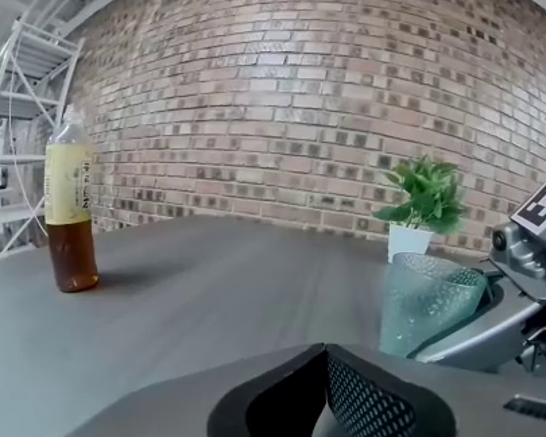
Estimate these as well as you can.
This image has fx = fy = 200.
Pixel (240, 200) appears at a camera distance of 0.817 meters.
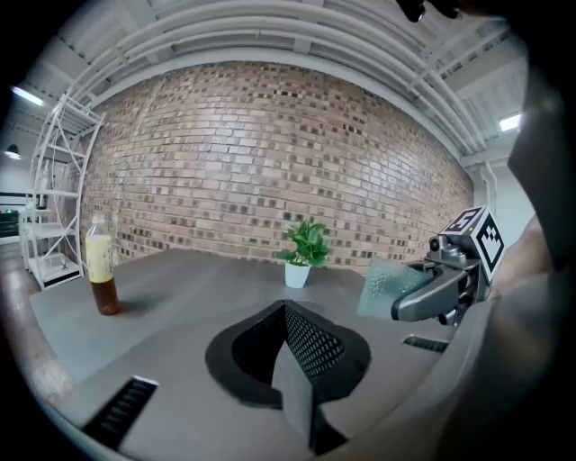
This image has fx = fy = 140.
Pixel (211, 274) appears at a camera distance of 0.510 meters.
